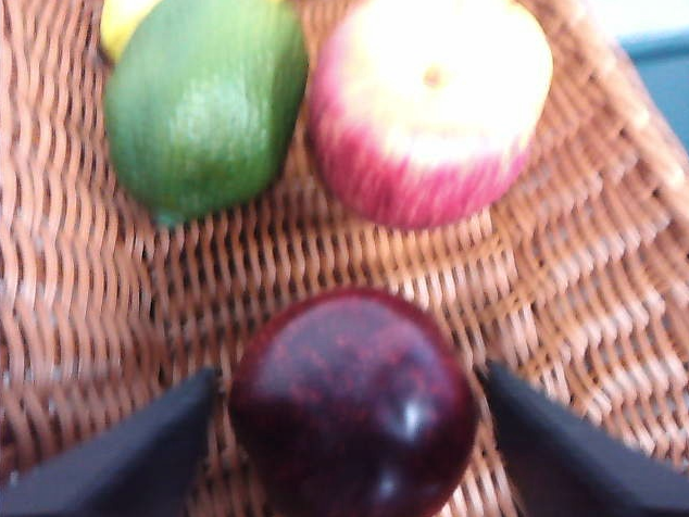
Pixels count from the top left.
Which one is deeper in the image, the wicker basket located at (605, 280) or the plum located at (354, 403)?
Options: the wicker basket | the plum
the wicker basket

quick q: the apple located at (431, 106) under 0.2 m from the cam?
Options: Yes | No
Yes

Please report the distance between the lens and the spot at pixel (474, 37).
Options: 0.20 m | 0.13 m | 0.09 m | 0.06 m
0.13 m

